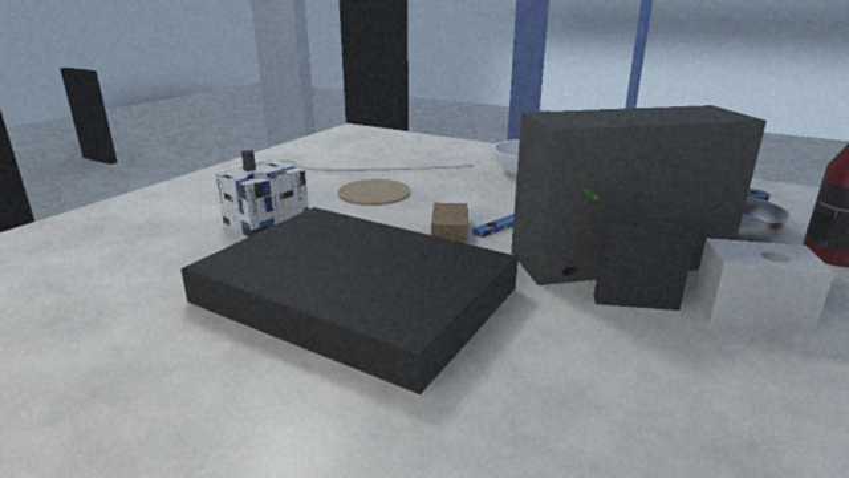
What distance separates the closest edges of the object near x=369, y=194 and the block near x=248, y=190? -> 0.06 metres.
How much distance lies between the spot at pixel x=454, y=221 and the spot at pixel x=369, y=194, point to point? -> 0.15 metres.
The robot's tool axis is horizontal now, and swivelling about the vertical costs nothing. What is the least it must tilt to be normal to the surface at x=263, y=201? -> 0°.
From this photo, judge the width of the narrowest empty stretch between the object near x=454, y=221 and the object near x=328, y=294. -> 0.05 metres.
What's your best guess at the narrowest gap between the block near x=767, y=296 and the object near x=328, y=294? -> 0.14 metres.
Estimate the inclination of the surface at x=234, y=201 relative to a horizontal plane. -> 90°.
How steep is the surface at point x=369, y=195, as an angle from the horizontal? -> 1°.
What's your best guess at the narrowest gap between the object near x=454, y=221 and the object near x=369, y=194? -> 0.07 metres.
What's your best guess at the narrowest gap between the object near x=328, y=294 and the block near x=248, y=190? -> 0.04 metres.
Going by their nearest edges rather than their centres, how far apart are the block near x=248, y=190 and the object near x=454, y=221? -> 0.13 metres.
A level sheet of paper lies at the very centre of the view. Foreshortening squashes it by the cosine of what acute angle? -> 66°.
